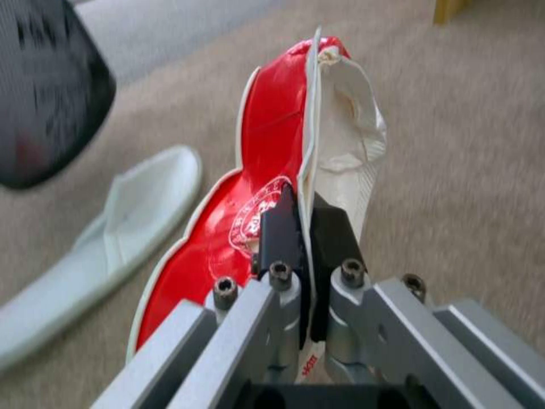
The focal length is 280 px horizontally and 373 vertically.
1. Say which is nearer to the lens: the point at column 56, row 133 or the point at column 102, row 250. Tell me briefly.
The point at column 102, row 250 is in front.
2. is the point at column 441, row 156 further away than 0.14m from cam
Yep.
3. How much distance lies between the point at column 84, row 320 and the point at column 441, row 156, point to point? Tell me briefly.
Estimated: 0.426m.
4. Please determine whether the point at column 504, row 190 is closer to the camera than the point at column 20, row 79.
Yep.
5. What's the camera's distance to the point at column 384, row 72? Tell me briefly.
Somewhere near 0.533m.
